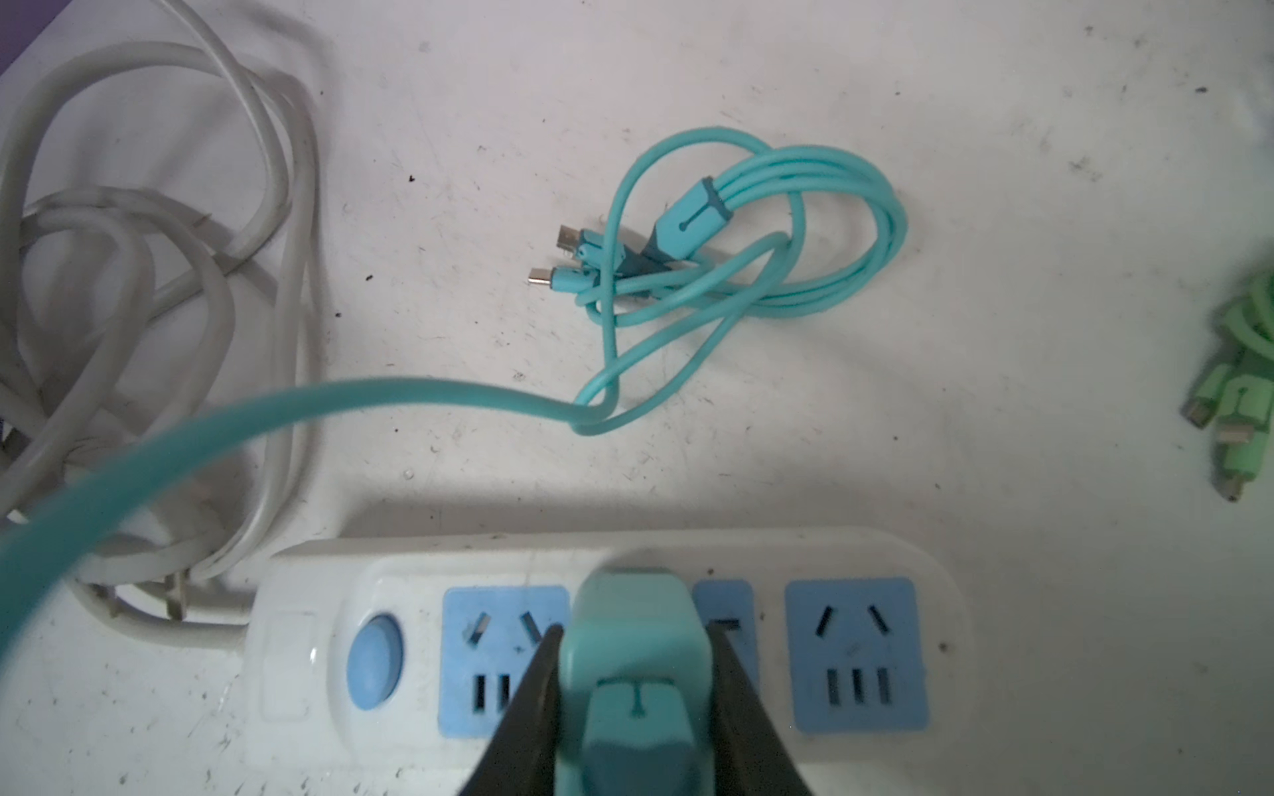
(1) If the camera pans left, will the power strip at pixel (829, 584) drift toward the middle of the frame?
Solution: No
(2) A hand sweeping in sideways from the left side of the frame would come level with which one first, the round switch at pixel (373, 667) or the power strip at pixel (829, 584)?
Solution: The round switch
